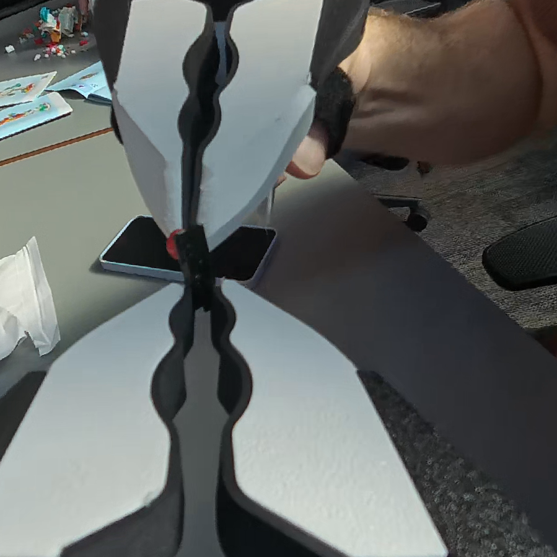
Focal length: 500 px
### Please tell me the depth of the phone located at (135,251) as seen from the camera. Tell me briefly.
The phone located at (135,251) sits about 44 cm away.

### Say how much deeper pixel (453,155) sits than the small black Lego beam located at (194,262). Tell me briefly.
The gap is 26 cm.

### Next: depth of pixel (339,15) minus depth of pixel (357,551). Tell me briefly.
Looks like 10 cm.

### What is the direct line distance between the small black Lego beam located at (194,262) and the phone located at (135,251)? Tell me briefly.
About 33 cm.

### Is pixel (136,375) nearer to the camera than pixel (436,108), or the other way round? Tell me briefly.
Pixel (136,375), I think.

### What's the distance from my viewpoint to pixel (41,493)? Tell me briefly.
I'd say 6 cm.

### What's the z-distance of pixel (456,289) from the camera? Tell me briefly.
I'd say 38 cm.

